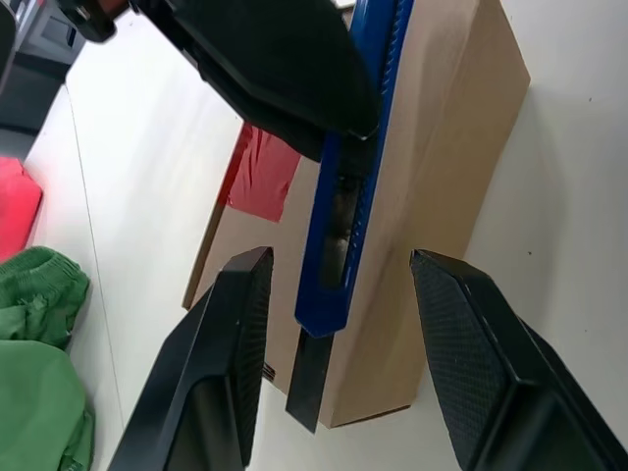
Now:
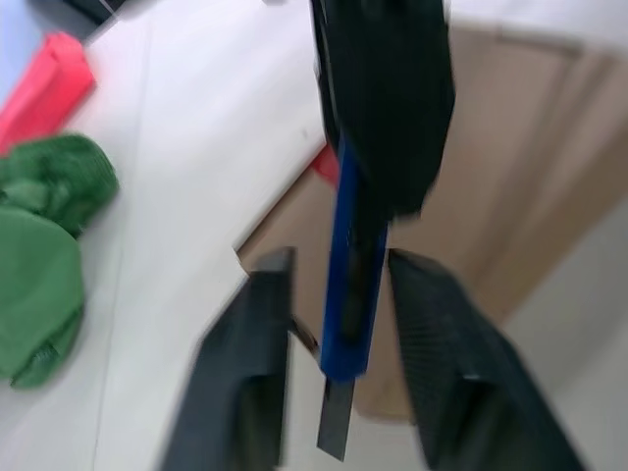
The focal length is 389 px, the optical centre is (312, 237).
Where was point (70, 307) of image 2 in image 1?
[78, 413]
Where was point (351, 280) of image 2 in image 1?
moved
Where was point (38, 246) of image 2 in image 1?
[24, 367]
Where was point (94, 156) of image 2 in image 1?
[51, 259]
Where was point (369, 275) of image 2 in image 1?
moved
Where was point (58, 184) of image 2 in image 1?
[31, 300]
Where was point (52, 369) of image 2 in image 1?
out of view
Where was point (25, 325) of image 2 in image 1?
[39, 448]
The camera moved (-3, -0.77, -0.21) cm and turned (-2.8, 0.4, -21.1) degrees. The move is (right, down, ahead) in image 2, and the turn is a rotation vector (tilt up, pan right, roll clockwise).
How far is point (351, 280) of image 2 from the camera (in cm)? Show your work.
In image 1: it moved, so can't triangulate
Depth by eye ≈ 9.9 cm
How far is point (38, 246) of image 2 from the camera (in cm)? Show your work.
In image 1: (24, 367)
Lens distortion: small
Corrected for the turn = (24, 367) rotated by (2.8, -0.4, 21.1) degrees = (-2, 235)
Parallax in x = -2 - 38 = -40 px
Pixels from centre = -2 - 312 = -314 px
Depth = (focal length · move right - pixels from centre · move ahead) / parallax = (389 · (-3) - (-314) · (-0.21)) / (-40) = (-1167 - 65.94) / (-40) = -1232.94 / (-40) = 30.8 cm
